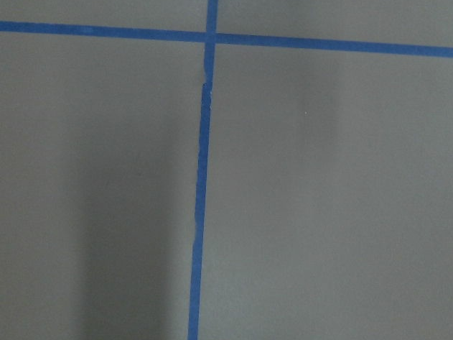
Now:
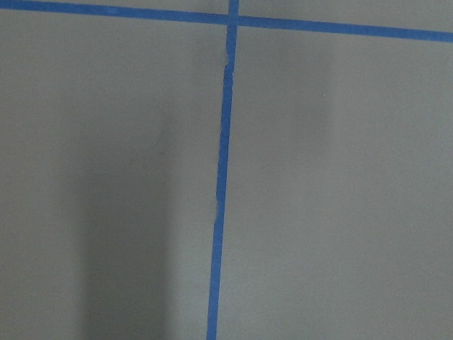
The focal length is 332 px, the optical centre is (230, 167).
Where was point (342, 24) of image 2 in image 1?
[323, 40]
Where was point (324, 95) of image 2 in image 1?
[305, 114]
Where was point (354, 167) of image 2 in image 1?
[337, 187]
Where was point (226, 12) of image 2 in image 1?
[203, 30]
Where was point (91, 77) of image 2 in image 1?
[67, 97]
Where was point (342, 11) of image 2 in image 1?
[324, 27]
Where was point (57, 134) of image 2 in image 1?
[32, 156]
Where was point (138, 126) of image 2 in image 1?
[115, 147]
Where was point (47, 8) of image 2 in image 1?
[22, 28]
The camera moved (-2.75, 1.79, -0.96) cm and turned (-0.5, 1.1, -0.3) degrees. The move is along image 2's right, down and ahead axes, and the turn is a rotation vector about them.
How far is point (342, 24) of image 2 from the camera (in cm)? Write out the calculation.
Match in image 1: (323, 40)
Lens distortion: small
Without the rotation = (323, 40) rotated by (0.5, -1.1, 0.3) degrees = (317, 38)
Disparity in x = 317 - 342 = -25 px
Pixels from centre = 317 - 230 = 87 px
Depth = (focal length * move right - pixels from centre * move ahead) / disparity = (332 * (-2.75) - 87 * (-0.96)) / (-25) = (-913 - (-83.52)) / (-25) = -829.48 / (-25) = 33.2 cm
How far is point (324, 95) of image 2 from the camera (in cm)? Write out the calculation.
Match in image 1: (305, 114)
Lens distortion: small
Without the rotation = (305, 114) rotated by (0.5, -1.1, 0.3) degrees = (299, 112)
Disparity in x = 299 - 324 = -25 px
Pixels from centre = 299 - 230 = 69 px
Depth = (focal length * move right - pixels from centre * move ahead) / disparity = (332 * (-2.75) - 69 * (-0.96)) / (-25) = (-913 - (-66.24)) / (-25) = -846.76 / (-25) = 33.9 cm
